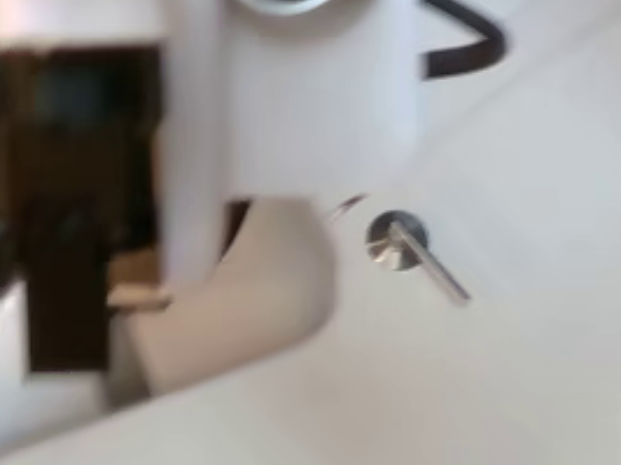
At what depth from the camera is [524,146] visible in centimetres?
146.0

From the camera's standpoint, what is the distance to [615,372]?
4.520ft

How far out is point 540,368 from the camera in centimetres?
138.3

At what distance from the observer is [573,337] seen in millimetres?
1391

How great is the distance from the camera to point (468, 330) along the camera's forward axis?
1398 mm

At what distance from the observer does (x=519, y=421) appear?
53.81 inches
